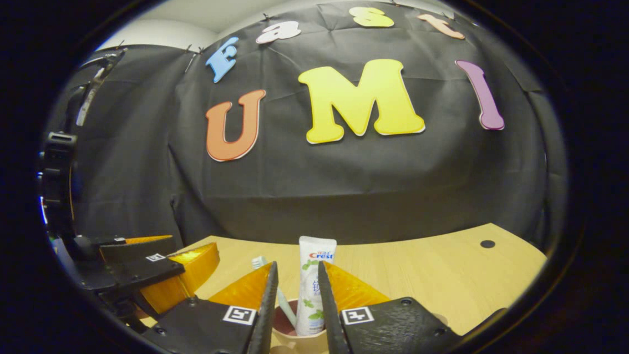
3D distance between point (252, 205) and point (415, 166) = 55.0 cm
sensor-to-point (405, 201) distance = 46.1 cm
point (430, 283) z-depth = 24.2 cm
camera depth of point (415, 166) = 44.2 cm
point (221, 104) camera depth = 67.6 cm
